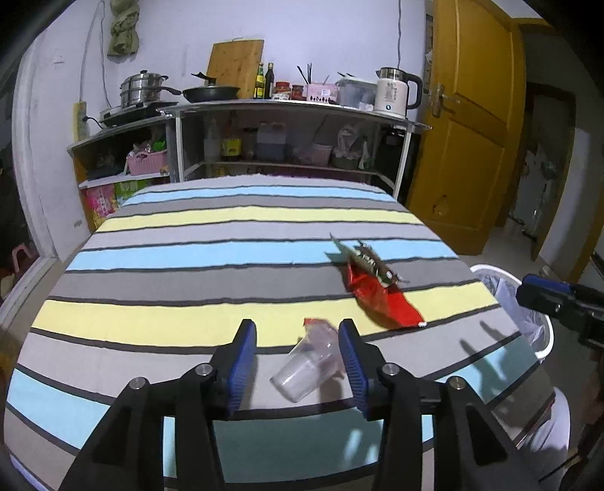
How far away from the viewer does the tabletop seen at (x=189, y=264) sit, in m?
0.236
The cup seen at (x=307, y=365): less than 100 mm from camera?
Nope
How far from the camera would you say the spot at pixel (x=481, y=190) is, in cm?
105.3
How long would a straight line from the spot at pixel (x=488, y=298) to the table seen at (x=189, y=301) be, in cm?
35.3
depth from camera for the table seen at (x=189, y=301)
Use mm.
194
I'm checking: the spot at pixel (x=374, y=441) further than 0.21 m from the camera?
Nope
